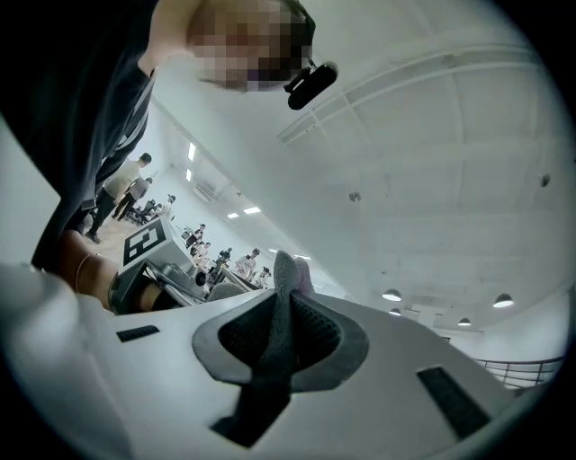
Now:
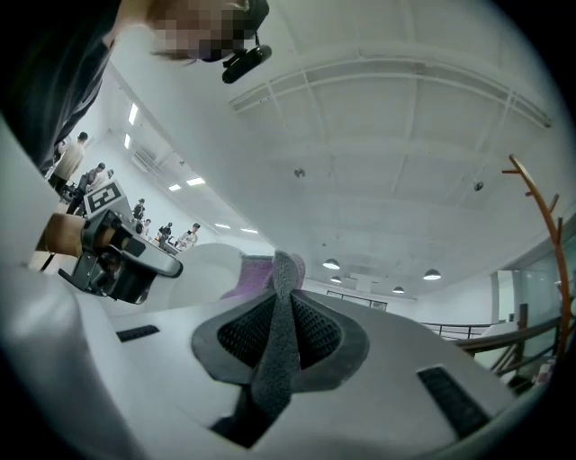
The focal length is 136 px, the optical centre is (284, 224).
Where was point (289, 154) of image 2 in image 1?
[340, 179]
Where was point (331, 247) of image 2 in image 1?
[392, 275]
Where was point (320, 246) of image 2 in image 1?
[380, 275]
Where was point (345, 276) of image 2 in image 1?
[405, 308]
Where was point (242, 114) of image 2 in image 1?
[291, 145]
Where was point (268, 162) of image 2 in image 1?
[320, 188]
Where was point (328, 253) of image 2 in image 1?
[389, 283]
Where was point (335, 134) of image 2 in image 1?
[386, 151]
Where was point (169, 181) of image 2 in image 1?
[228, 209]
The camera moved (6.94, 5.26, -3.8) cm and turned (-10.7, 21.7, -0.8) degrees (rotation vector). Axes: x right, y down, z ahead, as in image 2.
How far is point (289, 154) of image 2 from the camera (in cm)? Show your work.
In image 1: (340, 179)
Lens distortion: small
Without the rotation = (340, 179) rotated by (10.7, -21.7, 0.8) degrees = (288, 154)
Parallax in x = 288 − 289 = -1 px, too small to triangulate
Depth ≈ 281.4 cm
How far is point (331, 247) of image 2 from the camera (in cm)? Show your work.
In image 1: (392, 275)
Lens distortion: too large to triangulate
Depth ≈ 551.9 cm
